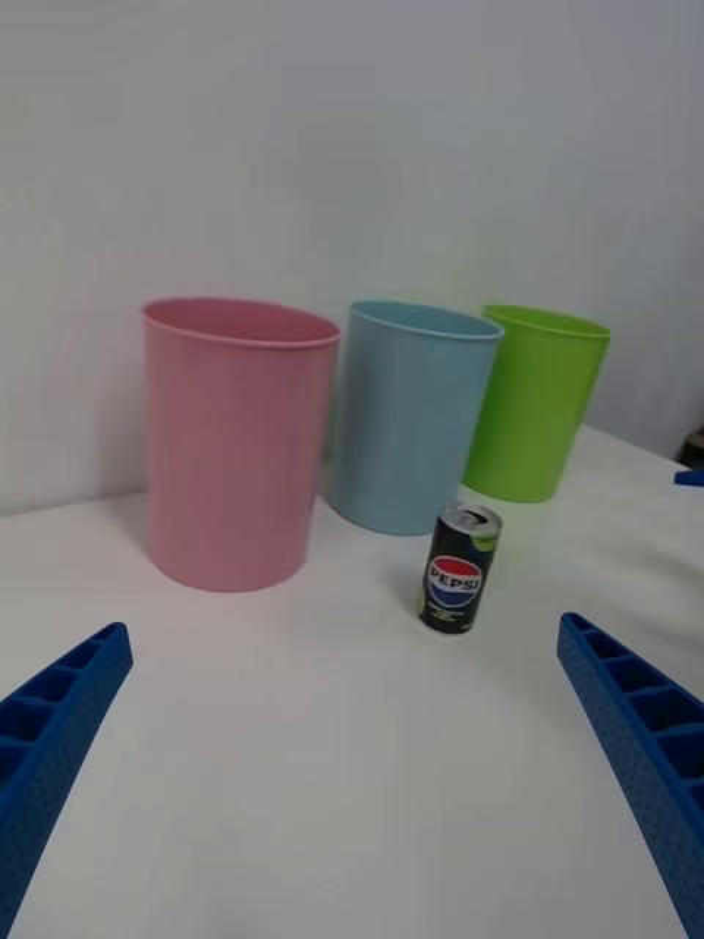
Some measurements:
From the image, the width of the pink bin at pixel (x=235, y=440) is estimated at 13.5 cm.
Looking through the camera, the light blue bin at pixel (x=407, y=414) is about 53.9 cm away.
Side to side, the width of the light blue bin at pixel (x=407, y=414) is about 14.4 cm.
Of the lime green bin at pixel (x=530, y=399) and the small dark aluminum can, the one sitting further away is the lime green bin.
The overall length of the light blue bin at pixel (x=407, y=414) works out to 26.5 cm.
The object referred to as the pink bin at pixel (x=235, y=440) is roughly 26.1 cm long.
